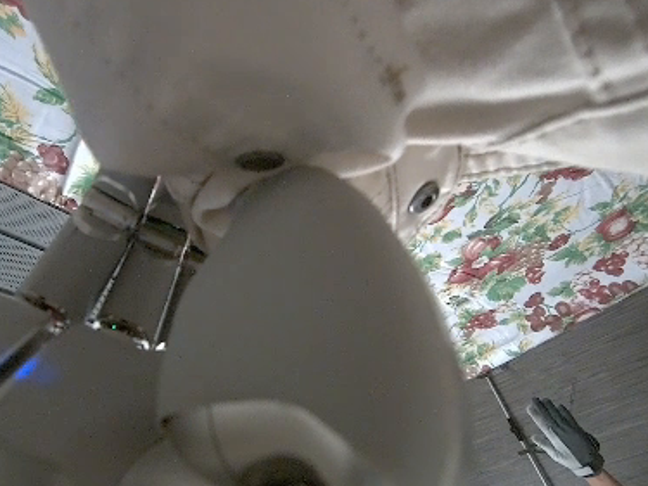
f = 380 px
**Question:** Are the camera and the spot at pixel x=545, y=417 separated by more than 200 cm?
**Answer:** no

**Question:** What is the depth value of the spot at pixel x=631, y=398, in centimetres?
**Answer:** 173.0 cm

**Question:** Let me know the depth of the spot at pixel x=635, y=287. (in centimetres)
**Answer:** 98.9 cm

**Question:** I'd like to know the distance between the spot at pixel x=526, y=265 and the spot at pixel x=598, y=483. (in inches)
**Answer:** 36.2 in

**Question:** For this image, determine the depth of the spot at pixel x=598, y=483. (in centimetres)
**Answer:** 138.8 cm

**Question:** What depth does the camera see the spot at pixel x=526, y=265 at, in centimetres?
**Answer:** 88.4 cm

